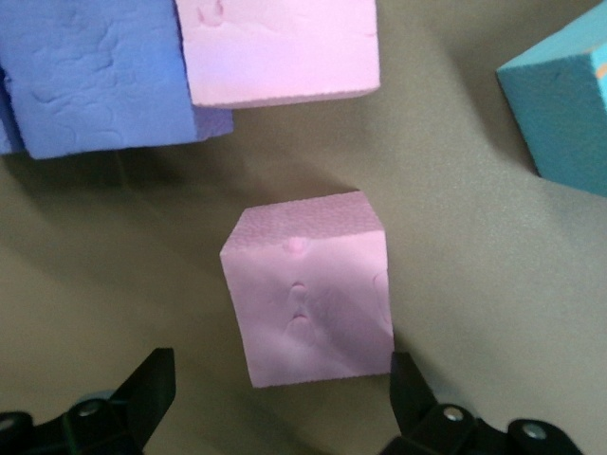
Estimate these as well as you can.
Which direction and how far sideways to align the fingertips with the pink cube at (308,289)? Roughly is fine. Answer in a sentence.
The lateral offset of the pink cube at (308,289) from the gripper fingertips is 11 millimeters to the right.

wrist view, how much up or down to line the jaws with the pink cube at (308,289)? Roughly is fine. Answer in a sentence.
The up/down move of the end effector in its own frame that lines it up with the pink cube at (308,289) is 43 millimeters up.

